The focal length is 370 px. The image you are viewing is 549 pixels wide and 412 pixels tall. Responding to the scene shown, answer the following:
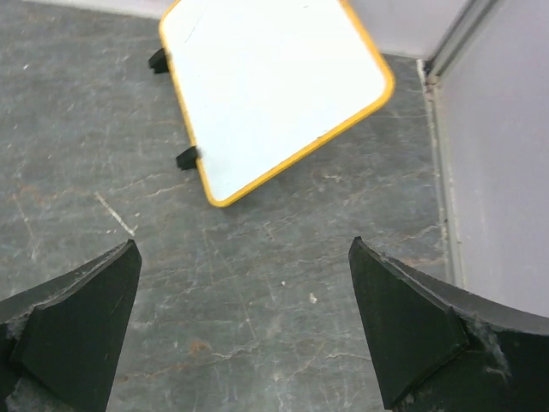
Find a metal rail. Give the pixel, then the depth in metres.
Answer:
[440, 172], 0.484 metres

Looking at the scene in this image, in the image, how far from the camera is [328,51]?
0.34 m

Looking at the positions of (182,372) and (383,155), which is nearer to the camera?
(182,372)

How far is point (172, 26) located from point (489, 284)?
48.7 cm

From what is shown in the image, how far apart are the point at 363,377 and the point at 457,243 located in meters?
0.20

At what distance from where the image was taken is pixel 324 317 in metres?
0.38

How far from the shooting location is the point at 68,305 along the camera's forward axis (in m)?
0.09

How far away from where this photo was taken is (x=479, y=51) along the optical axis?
490 mm

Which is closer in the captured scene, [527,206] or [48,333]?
[48,333]

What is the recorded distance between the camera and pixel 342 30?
0.33 metres

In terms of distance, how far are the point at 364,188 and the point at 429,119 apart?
152 mm

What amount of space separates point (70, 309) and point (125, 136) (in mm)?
389

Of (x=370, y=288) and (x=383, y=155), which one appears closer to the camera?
(x=370, y=288)

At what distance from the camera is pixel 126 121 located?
0.45 m

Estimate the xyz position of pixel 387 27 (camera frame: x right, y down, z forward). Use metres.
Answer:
(0.164, -0.261, 0.552)

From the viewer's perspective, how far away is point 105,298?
0.11 meters

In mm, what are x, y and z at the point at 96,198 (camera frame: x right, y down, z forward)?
(-198, -8, 399)

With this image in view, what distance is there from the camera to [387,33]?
0.56 m
